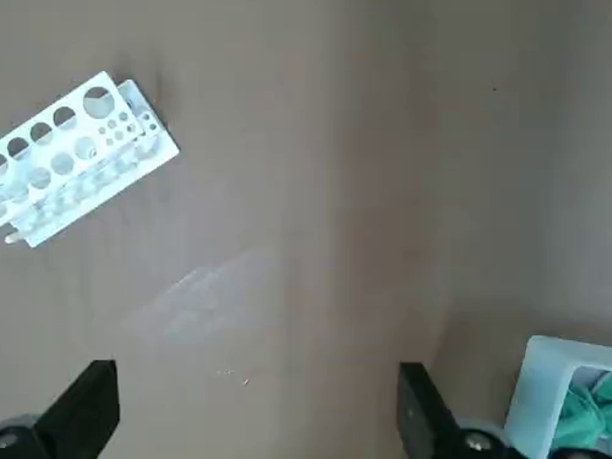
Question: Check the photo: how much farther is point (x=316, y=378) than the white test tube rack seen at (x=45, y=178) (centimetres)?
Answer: Around 17.1 cm

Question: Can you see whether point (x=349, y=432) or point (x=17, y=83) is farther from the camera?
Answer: Point (x=349, y=432)

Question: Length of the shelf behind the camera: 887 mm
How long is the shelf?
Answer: 887 mm

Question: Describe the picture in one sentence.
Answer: A white rack with round holes and a pale container holding something green sit on a brownish surface, with two black gripper fingers at the bottom edge.

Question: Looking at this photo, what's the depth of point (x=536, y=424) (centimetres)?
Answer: Around 58.0 cm

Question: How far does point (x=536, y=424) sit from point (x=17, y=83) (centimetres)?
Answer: Around 72.9 cm

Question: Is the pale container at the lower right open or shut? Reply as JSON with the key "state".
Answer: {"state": "open"}

